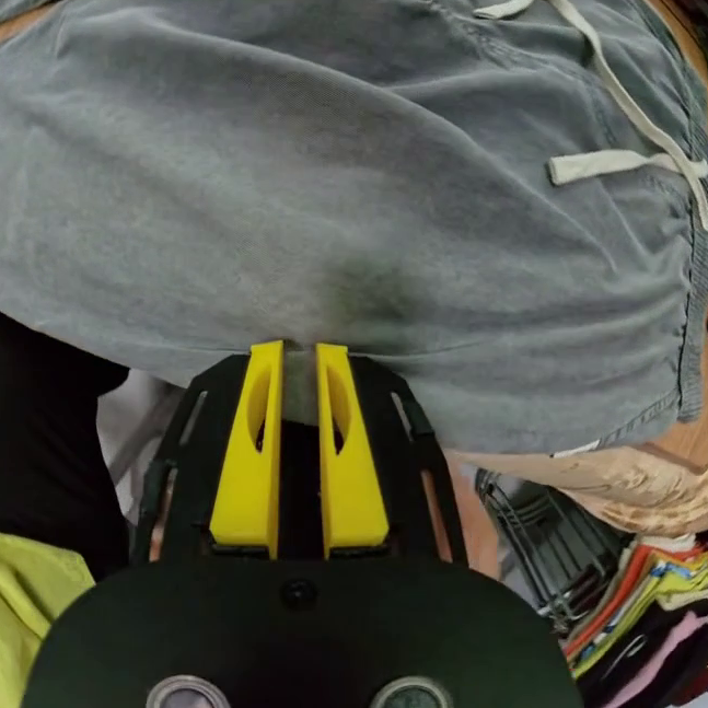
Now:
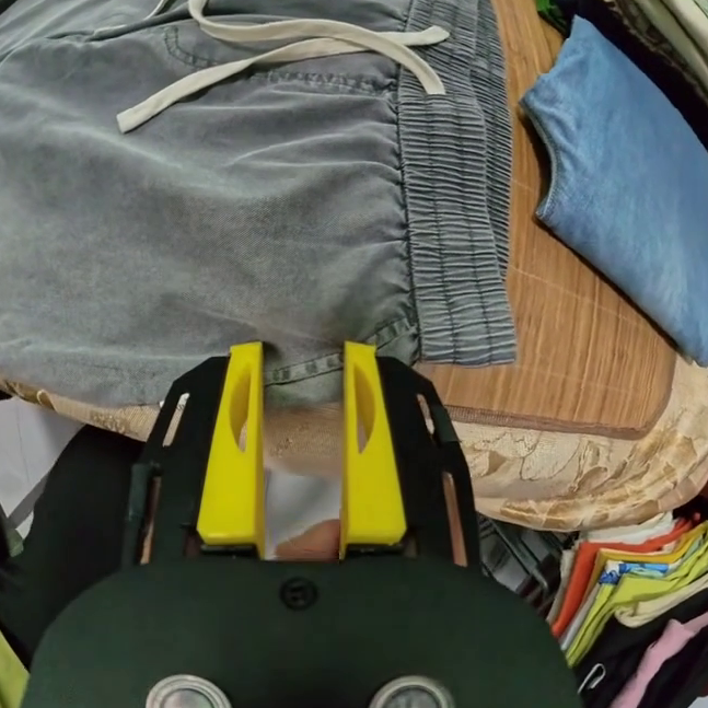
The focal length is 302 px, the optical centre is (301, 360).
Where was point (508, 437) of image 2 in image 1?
[655, 463]
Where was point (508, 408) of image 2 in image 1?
[663, 445]
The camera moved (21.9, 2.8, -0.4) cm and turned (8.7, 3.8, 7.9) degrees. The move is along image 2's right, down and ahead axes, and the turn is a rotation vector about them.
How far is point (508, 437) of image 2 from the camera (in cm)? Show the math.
In image 1: (655, 463)
Lens distortion: too large to triangulate
Estimated depth ≈ 17.8 cm
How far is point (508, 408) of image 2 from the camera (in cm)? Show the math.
In image 1: (663, 445)
Lens distortion: too large to triangulate
Estimated depth ≈ 17.3 cm
